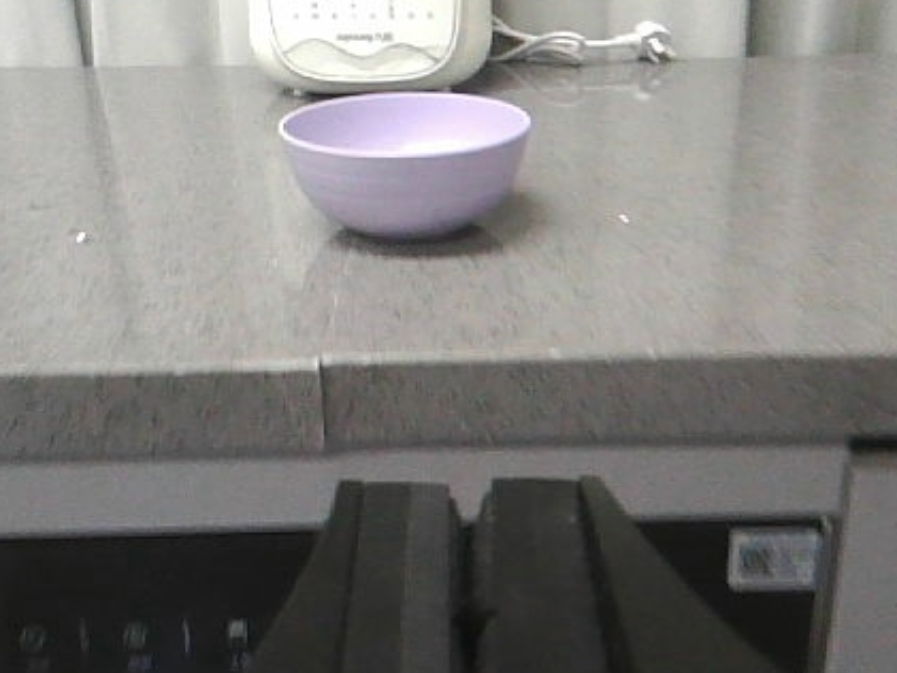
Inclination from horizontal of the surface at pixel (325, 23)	86°
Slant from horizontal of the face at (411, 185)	72°
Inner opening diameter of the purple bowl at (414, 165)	128 mm
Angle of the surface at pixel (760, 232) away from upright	90°
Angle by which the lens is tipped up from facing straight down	64°
